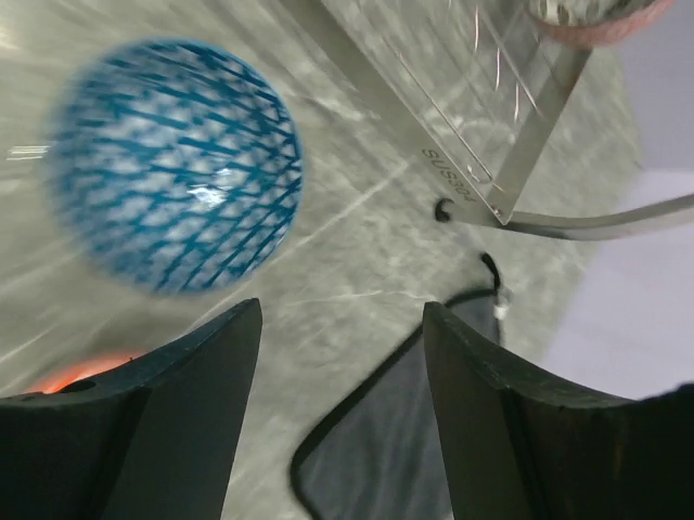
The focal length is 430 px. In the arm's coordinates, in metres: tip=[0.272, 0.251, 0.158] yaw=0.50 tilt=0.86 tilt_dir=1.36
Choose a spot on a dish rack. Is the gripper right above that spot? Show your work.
Dish rack: pixel (480, 151)
Going straight down, the gripper lands at: (222, 246)
Error right in the image ≈ 0.276 m
Error up in the image ≈ 0.049 m
Image right, in the arm's axes = (cos(yaw), sin(yaw)) = (cos(0.50), sin(0.50)) = (0.878, 0.479)
Image up, in the arm's axes = (-sin(yaw), cos(yaw)) = (-0.479, 0.878)
Move = error right × image right + error up × image up = 0.276 × (0.878, 0.479) + 0.049 × (-0.479, 0.878) = (0.219, 0.175) m
Goal = tip + move = (0.272, 0.251) + (0.219, 0.175) = (0.491, 0.426) m
Distance to move = √(0.219² + 0.175²) = 0.280 m
Lined up (within 0.02 m)? 0.280 ≥ 0.02, so no
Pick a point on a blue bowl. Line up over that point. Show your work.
Blue bowl: pixel (177, 163)
Going straight down, the gripper lands at: (222, 246)
Error right in the image ≈ -0.013 m
Error up in the image ≈ 0.046 m
Image right, in the arm's axes = (cos(yaw), sin(yaw)) = (cos(0.50), sin(0.50)) = (0.878, 0.479)
Image up, in the arm's axes = (-sin(yaw), cos(yaw)) = (-0.479, 0.878)
Move = error right × image right + error up × image up = -0.013 × (0.878, 0.479) + 0.046 × (-0.479, 0.878) = (-0.033, 0.034) m
Goal = tip + move = (0.272, 0.251) + (-0.033, 0.034) = (0.239, 0.285) m
Distance to move = √((-0.033)² + 0.034²) = 0.047 m
Already lined up (within 0.02 m)? 0.047 ≥ 0.02, so no
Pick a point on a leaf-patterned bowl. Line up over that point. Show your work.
Leaf-patterned bowl: pixel (581, 24)
Going straight down, the gripper lands at: (222, 246)
Error right in the image ≈ 0.256 m
Error up in the image ≈ 0.141 m
Image right, in the arm's axes = (cos(yaw), sin(yaw)) = (cos(0.50), sin(0.50)) = (0.878, 0.479)
Image up, in the arm's axes = (-sin(yaw), cos(yaw)) = (-0.479, 0.878)
Move = error right × image right + error up × image up = 0.256 × (0.878, 0.479) + 0.141 × (-0.479, 0.878) = (0.157, 0.246) m
Goal = tip + move = (0.272, 0.251) + (0.157, 0.246) = (0.429, 0.497) m
Distance to move = √(0.157² + 0.246²) = 0.292 m
Already lined up (within 0.02 m)? 0.292 ≥ 0.02, so no
